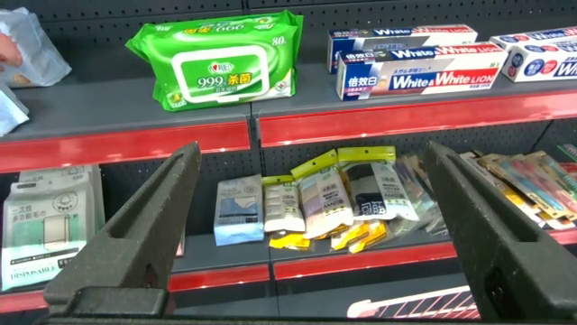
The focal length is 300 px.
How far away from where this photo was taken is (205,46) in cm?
36.1

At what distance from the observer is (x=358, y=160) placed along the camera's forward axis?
88.7 centimetres

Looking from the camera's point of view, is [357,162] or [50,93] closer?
[50,93]

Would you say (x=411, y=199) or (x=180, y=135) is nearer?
(x=180, y=135)

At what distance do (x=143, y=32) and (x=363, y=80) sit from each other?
0.302 m

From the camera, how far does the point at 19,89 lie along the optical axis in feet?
1.574

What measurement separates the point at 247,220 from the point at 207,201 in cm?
16.5

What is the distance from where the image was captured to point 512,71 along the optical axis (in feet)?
1.546

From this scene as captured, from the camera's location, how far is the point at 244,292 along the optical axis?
35.61 inches

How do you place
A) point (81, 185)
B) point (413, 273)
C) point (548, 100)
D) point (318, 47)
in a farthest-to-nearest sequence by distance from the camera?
point (413, 273), point (81, 185), point (318, 47), point (548, 100)

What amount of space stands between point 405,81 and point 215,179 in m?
0.617

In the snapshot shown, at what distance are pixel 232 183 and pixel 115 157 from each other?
45.2cm

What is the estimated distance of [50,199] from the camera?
2.301 feet

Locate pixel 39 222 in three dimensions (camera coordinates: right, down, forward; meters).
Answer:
(-0.574, 0.136, 0.674)

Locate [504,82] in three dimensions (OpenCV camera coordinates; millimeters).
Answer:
(350, -131, 474)

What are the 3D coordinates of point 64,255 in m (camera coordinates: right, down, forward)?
(-0.507, 0.207, 0.663)

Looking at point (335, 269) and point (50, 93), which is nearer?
point (50, 93)

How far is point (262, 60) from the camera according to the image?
38.5 centimetres

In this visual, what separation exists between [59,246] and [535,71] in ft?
3.250

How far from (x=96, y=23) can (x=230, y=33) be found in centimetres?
38.7

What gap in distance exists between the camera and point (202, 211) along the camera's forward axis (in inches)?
32.78

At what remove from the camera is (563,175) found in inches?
36.35

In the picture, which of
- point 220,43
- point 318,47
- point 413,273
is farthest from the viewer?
point 413,273
